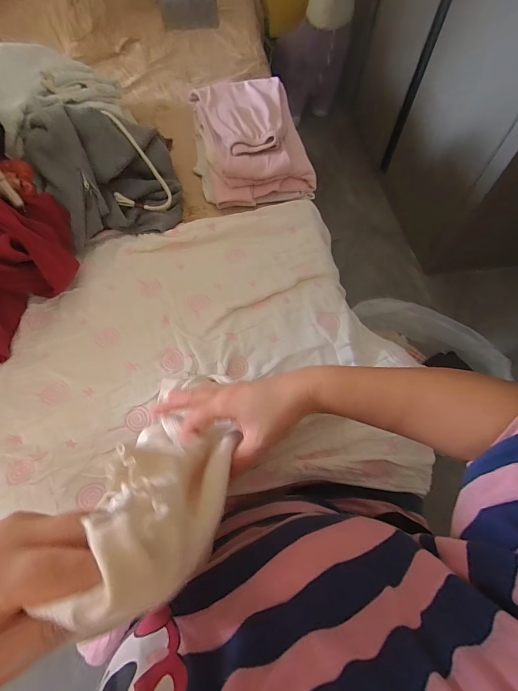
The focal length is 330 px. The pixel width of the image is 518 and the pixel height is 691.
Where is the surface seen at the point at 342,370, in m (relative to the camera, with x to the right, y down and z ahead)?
(0.077, 0.023, 0.306)

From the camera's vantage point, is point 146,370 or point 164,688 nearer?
point 164,688

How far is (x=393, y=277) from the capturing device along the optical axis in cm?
123.2

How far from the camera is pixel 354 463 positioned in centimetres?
47.7

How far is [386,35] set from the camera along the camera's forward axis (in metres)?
1.119

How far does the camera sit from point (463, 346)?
2.704 feet

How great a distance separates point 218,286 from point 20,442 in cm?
39.0

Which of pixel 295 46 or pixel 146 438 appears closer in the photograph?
pixel 146 438

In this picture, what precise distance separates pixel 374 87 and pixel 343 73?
254mm

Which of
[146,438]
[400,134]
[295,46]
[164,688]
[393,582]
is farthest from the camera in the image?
[295,46]

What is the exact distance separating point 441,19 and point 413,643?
1.384 metres

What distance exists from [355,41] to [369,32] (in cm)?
6.7

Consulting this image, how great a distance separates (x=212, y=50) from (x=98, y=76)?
43.0 centimetres

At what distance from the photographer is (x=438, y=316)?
31.93 inches

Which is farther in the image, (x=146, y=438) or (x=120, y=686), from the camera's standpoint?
(x=146, y=438)

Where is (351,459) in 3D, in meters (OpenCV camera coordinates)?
(0.137, 0.167, 0.488)

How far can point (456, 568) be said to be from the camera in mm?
233

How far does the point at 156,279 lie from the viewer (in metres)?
0.617

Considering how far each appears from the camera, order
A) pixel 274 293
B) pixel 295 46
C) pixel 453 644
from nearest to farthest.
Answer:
pixel 453 644 < pixel 274 293 < pixel 295 46

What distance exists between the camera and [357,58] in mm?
1315

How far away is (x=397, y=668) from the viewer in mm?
193

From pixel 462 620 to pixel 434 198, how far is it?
3.844ft

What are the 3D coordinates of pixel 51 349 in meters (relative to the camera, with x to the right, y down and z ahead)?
(-0.337, 0.006, 0.538)
